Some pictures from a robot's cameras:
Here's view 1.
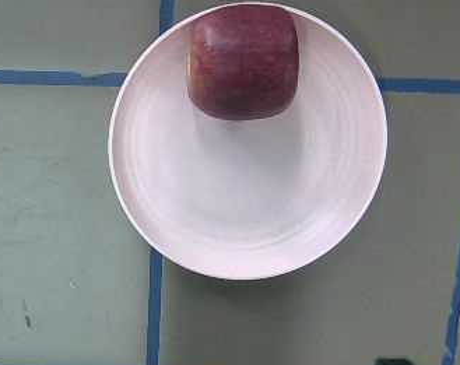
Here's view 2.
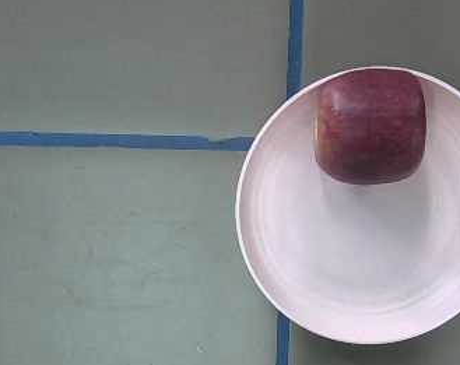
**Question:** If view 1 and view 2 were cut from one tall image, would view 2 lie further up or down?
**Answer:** up

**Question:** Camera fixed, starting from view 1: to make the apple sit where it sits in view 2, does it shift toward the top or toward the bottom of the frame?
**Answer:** toward the bottom

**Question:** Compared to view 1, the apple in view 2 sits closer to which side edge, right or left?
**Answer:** right

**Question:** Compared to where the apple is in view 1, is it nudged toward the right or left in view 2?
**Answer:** right

